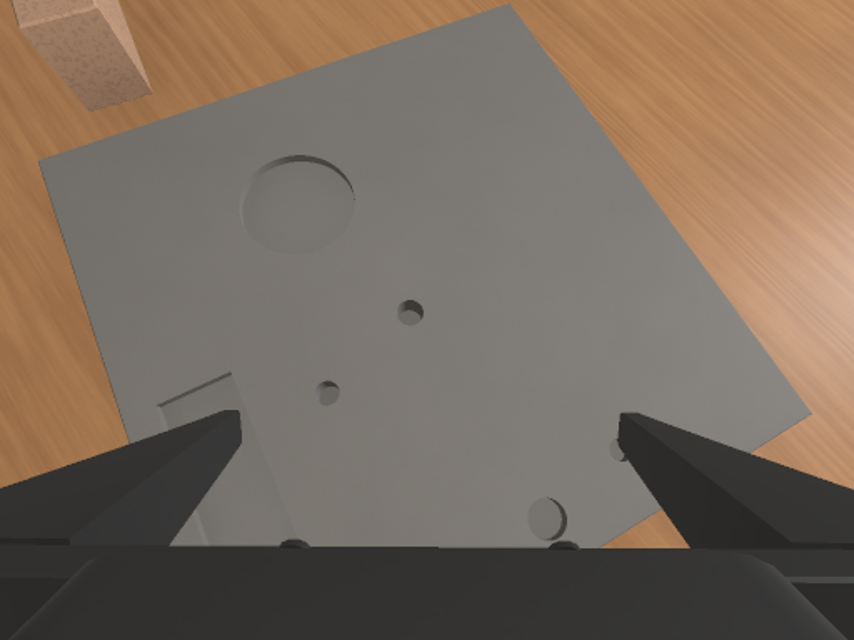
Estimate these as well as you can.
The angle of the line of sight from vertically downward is 19°.
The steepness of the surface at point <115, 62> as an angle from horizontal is 90°.
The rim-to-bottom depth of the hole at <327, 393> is 1.0 cm.
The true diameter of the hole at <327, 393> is 0.8 cm.
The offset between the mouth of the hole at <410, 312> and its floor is 1.1 cm.
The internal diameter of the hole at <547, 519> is 1.3 cm.
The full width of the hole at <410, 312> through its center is 1.0 cm.
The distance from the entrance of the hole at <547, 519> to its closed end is 0.5 cm.
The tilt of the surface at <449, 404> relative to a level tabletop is 0°.
